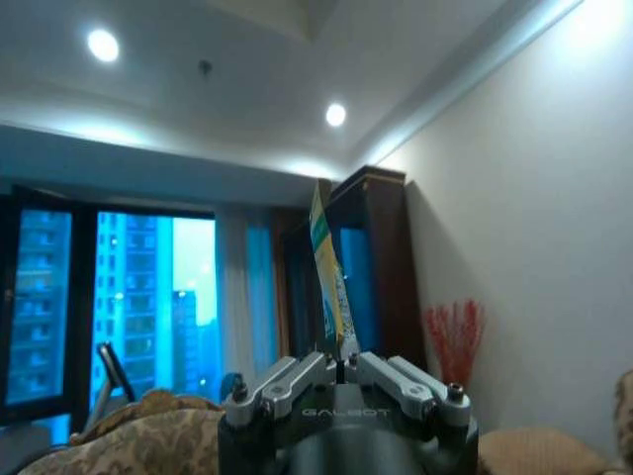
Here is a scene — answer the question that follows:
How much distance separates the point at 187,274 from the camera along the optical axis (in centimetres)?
294.8

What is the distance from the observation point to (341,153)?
291.0cm

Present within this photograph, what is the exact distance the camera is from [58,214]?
249.8 centimetres

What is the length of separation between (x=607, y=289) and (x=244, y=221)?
8.840ft

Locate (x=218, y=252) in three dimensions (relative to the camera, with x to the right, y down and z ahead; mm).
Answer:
(-964, 73, 3022)

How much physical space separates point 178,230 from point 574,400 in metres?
2.95

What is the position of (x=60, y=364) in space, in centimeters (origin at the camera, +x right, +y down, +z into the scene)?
(-191.0, 67.5, 233.6)

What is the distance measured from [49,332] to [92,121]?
1.27 metres

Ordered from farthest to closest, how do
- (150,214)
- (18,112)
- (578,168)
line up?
(150,214), (18,112), (578,168)

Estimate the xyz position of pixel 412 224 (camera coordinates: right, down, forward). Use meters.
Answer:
(0.640, -0.095, 2.209)

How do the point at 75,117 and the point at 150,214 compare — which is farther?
the point at 150,214

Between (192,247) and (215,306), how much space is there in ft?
1.52

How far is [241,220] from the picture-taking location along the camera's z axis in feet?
10.36

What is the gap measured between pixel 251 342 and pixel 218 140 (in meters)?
1.42

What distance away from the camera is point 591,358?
4.291ft

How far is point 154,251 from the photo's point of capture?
9.392ft

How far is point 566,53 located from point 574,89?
13.9 centimetres

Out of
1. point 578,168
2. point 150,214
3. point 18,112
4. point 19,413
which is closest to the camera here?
point 578,168

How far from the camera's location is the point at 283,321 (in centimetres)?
305.3

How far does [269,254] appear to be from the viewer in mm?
3186

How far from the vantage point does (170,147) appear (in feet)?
7.13

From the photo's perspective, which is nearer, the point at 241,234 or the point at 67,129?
the point at 67,129

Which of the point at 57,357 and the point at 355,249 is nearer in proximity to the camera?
the point at 355,249
